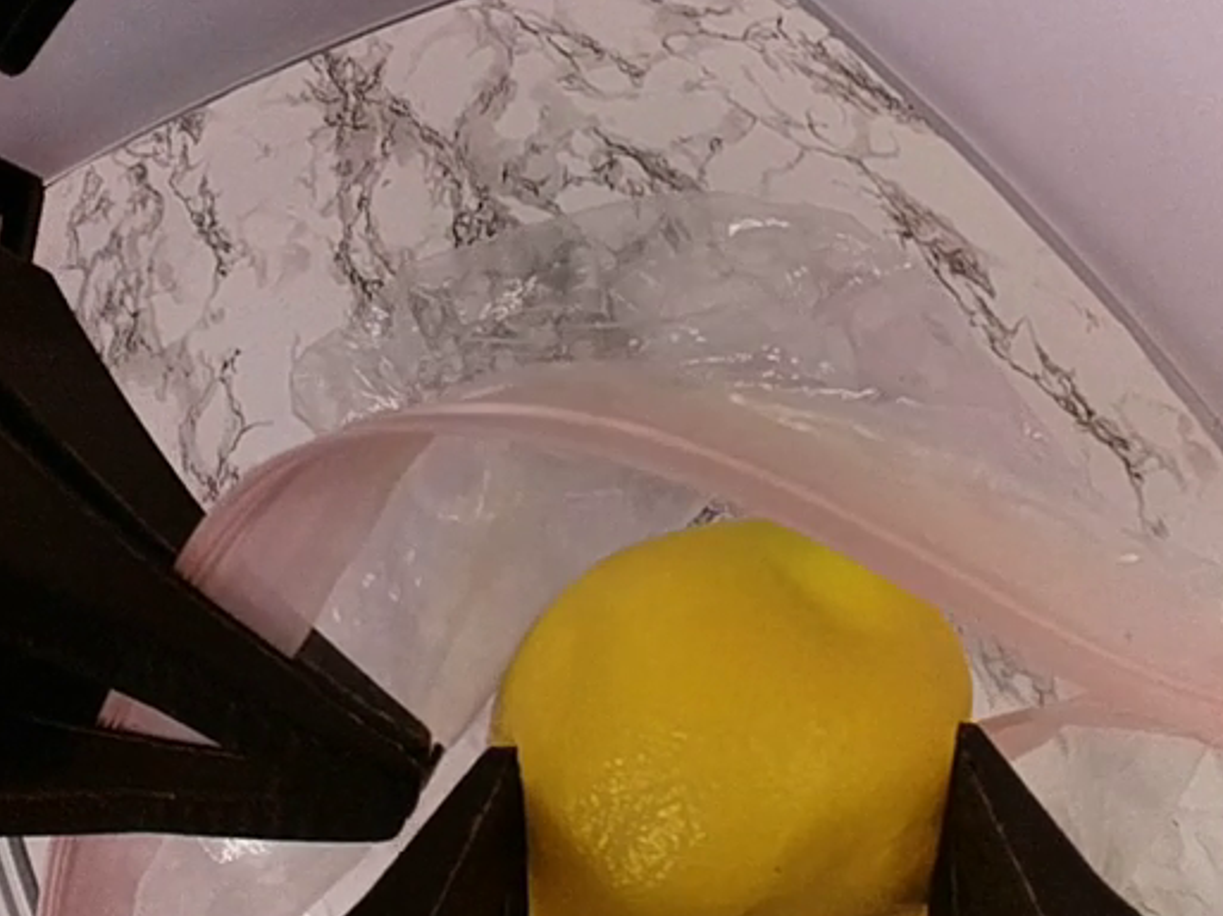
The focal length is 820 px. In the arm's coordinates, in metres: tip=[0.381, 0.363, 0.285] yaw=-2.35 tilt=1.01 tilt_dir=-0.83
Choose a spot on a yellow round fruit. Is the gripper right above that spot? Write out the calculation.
Yellow round fruit: pixel (725, 733)
Where the gripper would land: (714, 785)
Gap right in the image ≈ -0.001 m
Gap up in the image ≈ 0.005 m
Image right, in the arm's axes = (cos(yaw), sin(yaw)) = (cos(-2.35), sin(-2.35)) = (-0.703, -0.711)
Image up, in the arm's axes = (-sin(yaw), cos(yaw)) = (0.711, -0.703)
Move = gap right · image right + gap up · image up = -0.001 · (-0.703, -0.711) + 0.005 · (0.711, -0.703) = (0.004, -0.003) m
Target = tip + move = (0.381, 0.363) + (0.004, -0.003) = (0.385, 0.360) m
Length of the move = √(0.004² + (-0.003)²) = 0.005 m
Lined up (within 0.02 m)? 0.005 < 0.02, so yes
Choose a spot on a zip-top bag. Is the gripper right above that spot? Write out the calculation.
Zip-top bag: pixel (654, 304)
Where the gripper would land: (714, 785)
Gap right in the image ≈ -0.008 m
Gap up in the image ≈ 0.269 m
Image right, in the arm's axes = (cos(yaw), sin(yaw)) = (cos(-2.35), sin(-2.35)) = (-0.703, -0.711)
Image up, in the arm's axes = (-sin(yaw), cos(yaw)) = (0.711, -0.703)
Move = gap right · image right + gap up · image up = -0.008 · (-0.703, -0.711) + 0.269 · (0.711, -0.703) = (0.197, -0.183) m
Target = tip + move = (0.381, 0.363) + (0.197, -0.183) = (0.578, 0.180) m
Length of the move = √(0.197² + (-0.183)²) = 0.269 m
Lined up (within 0.02 m)? 0.269 ≥ 0.02, so no
